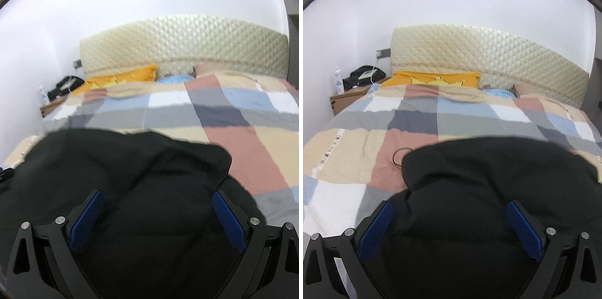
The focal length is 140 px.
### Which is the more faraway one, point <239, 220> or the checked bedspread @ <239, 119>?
the checked bedspread @ <239, 119>

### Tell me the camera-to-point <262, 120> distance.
~40.0cm

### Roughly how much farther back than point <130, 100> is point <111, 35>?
~14.6cm

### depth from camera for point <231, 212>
~7.3cm

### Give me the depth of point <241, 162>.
~28.7cm

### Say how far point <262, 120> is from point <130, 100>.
~59.6cm

